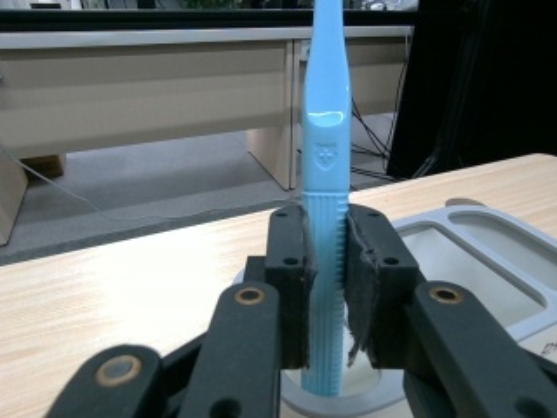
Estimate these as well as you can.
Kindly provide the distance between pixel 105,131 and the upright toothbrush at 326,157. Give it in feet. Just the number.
4.8
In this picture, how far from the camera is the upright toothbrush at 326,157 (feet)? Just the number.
0.3
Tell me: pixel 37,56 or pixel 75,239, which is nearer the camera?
pixel 37,56
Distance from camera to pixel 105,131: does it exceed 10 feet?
no
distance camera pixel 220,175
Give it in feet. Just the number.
6.6
